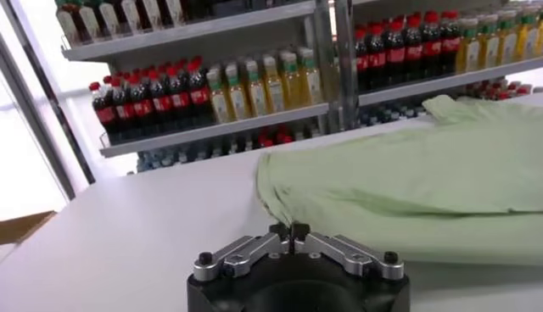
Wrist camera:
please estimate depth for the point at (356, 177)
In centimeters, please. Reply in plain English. The point at (356, 177) has a depth from the camera of 39.0 centimeters.
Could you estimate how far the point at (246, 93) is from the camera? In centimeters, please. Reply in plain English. The distance from the camera to the point at (246, 93) is 107.7 centimeters.
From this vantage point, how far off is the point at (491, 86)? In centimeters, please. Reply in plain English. From the lens, the point at (491, 86) is about 123.6 centimeters away.
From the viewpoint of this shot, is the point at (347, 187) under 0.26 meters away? No.
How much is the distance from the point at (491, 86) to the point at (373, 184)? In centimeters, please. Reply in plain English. The point at (373, 184) lies at a distance from the point at (491, 86) of about 126.4 centimeters.
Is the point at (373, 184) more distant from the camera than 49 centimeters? No.
